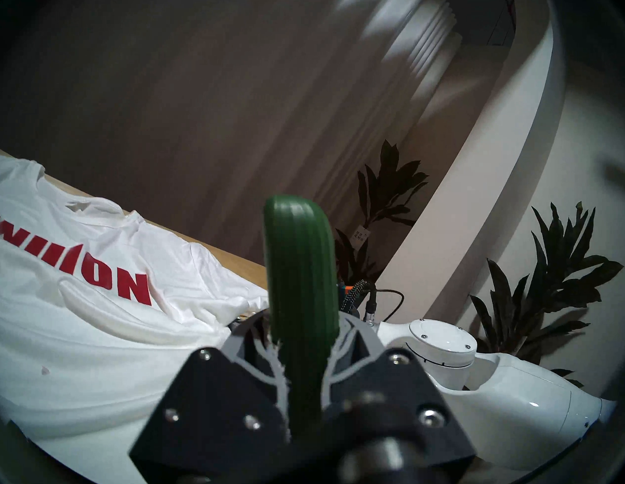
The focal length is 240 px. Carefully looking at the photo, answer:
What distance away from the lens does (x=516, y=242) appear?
108.2 cm

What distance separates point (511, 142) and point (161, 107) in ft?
4.247

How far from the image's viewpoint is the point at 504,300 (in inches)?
34.39

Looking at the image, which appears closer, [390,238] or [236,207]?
[236,207]

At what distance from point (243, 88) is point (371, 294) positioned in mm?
1048

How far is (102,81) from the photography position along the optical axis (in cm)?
65.8

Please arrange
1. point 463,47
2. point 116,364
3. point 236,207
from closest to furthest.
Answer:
point 116,364, point 236,207, point 463,47

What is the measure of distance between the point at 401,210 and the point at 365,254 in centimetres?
33.6

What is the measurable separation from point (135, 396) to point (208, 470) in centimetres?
15.5

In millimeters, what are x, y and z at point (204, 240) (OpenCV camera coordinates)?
(-530, -6, 1159)

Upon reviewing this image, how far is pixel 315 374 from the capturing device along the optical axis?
0.090 m

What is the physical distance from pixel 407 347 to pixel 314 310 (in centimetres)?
20.8

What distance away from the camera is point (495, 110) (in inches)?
31.40

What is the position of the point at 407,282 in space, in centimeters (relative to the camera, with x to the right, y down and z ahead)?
(33.2, 14.2, 82.6)

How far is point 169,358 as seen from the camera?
19.9 cm

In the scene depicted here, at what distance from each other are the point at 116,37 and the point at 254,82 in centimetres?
56.9

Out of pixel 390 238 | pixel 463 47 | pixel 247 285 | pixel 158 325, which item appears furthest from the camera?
pixel 463 47

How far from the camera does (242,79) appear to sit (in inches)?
37.00

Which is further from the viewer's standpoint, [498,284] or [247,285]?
[498,284]

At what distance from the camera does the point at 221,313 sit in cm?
31.7

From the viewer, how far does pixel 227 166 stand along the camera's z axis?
1.059 metres

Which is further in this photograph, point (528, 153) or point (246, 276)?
point (528, 153)

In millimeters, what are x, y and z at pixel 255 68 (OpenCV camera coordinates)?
(-243, -741, 944)
